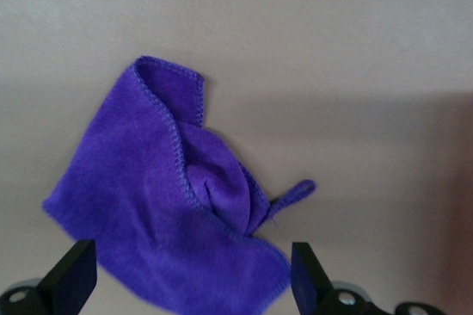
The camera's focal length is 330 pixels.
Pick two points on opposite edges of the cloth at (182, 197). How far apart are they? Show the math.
Actual size ≈ 19.0 cm
Edges: (92, 120), (286, 287)
Size in pixels = √((286 − 92)² + (287 − 120)²) = 256 px
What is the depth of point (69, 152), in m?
0.24
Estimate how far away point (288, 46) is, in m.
0.22
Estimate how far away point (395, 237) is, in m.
0.25
